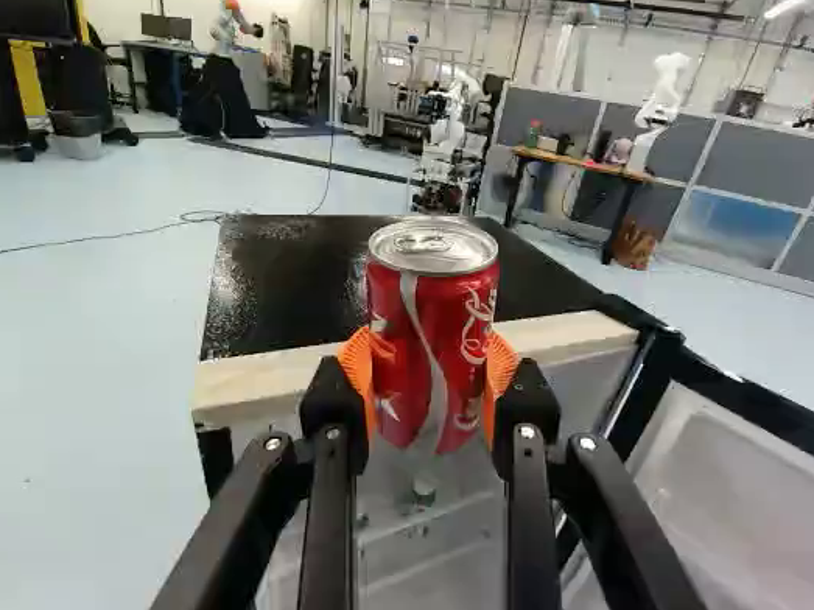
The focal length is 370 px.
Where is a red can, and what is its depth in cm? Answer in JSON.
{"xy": [430, 265], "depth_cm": 15.1}
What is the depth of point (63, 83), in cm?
325.5
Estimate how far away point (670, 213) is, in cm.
317.8
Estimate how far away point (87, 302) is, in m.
1.53
